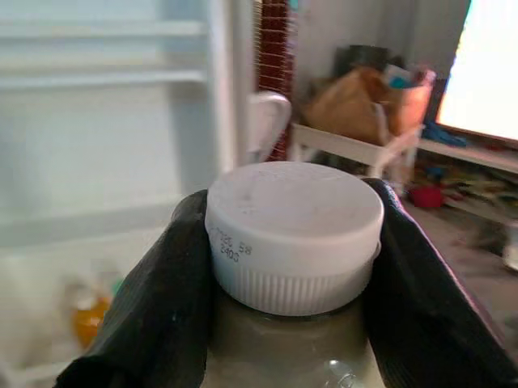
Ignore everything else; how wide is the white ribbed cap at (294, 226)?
0.034 m

